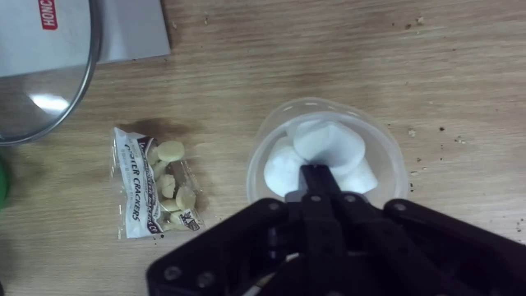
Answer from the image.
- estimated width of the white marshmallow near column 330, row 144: 0.9 inches.
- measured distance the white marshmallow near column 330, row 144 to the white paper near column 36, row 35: 6.9 inches.
